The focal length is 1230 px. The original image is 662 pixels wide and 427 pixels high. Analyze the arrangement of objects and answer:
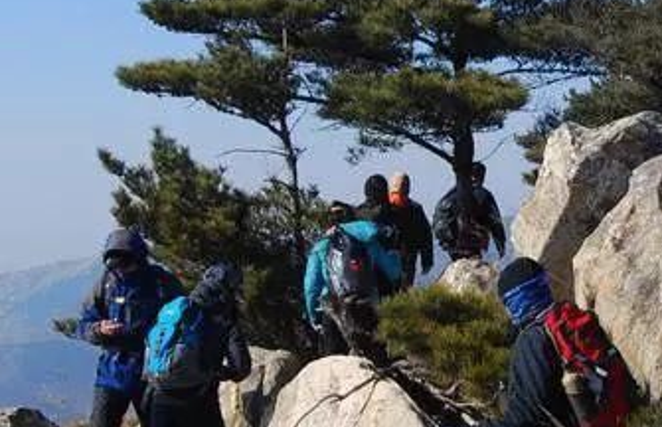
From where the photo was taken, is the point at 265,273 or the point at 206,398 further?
the point at 265,273

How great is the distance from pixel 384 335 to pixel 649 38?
10.2 meters

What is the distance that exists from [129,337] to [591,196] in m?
3.98

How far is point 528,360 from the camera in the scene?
21.9ft

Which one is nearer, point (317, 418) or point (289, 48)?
point (317, 418)

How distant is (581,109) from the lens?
62.1 ft

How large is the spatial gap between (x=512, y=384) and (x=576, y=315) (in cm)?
52

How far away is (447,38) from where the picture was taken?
20.9 meters

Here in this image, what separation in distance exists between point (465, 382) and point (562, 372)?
6.81 feet

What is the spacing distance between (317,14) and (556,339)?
15624 millimetres

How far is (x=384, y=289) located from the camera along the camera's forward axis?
10.8 metres

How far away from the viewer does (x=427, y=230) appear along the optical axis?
12608 mm

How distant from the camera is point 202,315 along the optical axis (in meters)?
9.44

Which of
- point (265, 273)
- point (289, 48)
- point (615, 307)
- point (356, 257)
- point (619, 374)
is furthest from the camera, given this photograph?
point (289, 48)

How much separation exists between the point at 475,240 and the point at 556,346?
250 inches

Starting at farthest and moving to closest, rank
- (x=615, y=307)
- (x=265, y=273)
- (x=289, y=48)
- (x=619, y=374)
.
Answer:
(x=289, y=48) > (x=265, y=273) > (x=615, y=307) > (x=619, y=374)

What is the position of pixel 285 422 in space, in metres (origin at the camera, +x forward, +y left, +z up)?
(9.75, 0.35, -1.63)

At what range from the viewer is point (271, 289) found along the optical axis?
57.8 ft

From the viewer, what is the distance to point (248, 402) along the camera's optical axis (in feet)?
38.4

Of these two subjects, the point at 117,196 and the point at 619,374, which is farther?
the point at 117,196

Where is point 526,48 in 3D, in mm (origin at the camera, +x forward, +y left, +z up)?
(20699, -3313, 2809)

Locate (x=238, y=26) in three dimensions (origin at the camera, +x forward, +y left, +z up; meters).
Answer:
(22.67, 1.66, 3.38)

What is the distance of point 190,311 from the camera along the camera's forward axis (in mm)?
9424
